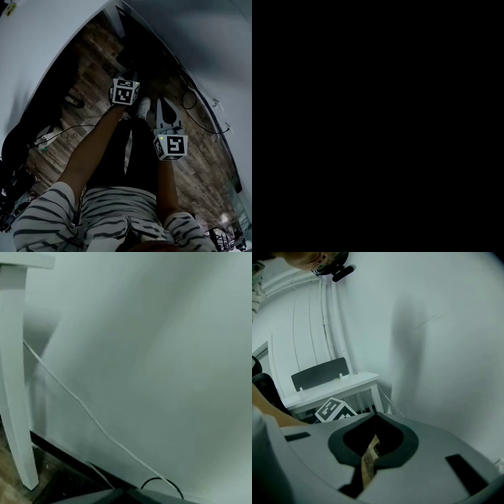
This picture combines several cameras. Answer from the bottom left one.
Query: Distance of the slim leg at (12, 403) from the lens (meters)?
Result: Close to 0.308 m.
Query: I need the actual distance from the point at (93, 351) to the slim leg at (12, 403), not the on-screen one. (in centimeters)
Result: approx 22.7 cm
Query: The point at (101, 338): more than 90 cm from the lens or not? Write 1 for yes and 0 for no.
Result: 0
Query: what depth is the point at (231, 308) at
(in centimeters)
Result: Its depth is about 28.8 cm.
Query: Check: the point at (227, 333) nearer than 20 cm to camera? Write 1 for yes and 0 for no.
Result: 0
